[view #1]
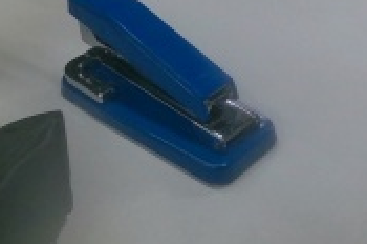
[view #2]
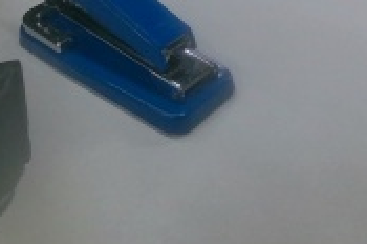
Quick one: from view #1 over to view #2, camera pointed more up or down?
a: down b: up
a
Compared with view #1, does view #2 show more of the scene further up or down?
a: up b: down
b
